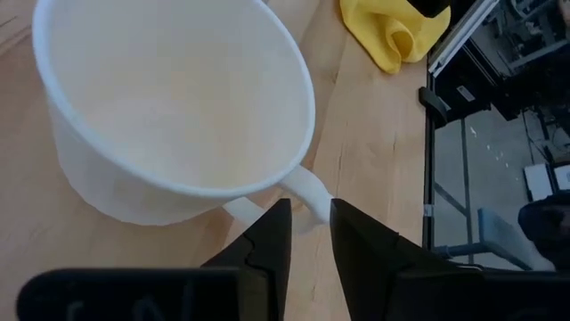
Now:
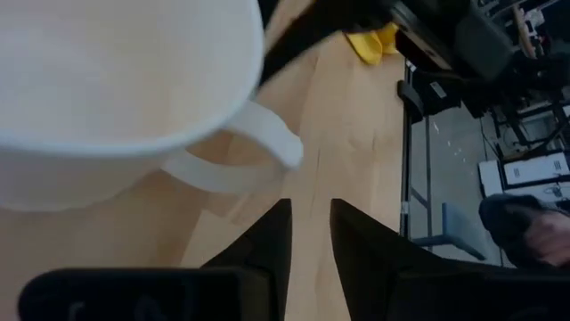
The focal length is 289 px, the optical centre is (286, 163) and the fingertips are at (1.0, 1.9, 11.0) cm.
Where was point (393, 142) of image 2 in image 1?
[413, 148]
